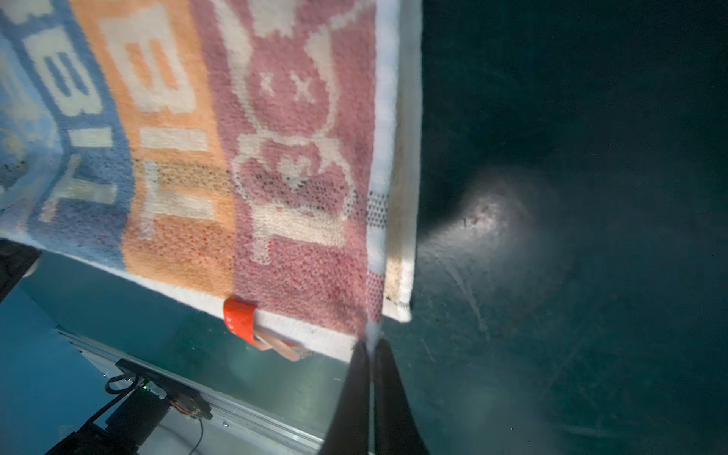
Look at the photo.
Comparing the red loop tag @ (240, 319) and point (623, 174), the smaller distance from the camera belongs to point (623, 174).
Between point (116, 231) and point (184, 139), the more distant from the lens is point (116, 231).
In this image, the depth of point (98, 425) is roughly 36 centimeters.
